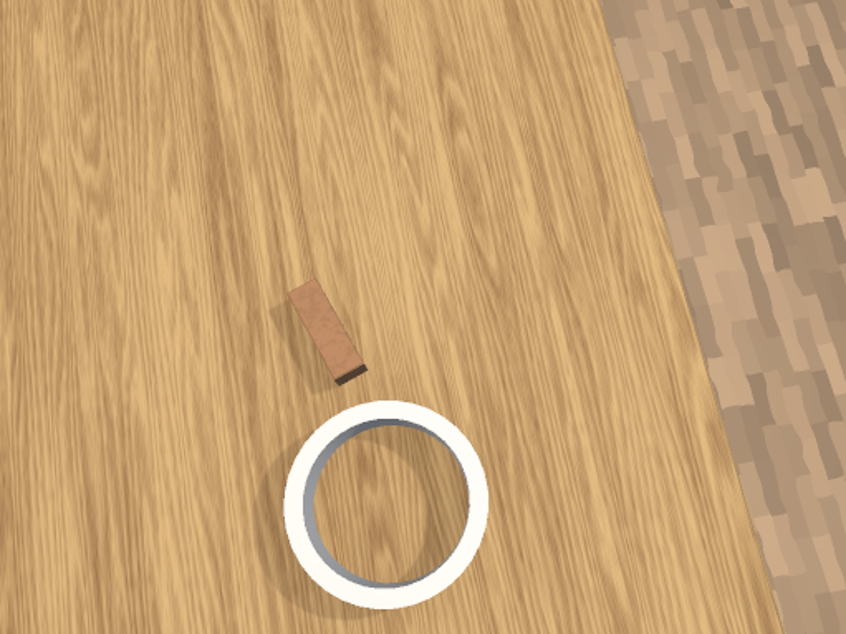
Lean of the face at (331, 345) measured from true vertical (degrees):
90
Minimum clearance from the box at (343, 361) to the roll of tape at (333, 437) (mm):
18
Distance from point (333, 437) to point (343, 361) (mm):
39
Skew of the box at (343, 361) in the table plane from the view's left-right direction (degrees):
61
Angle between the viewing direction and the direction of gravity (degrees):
18
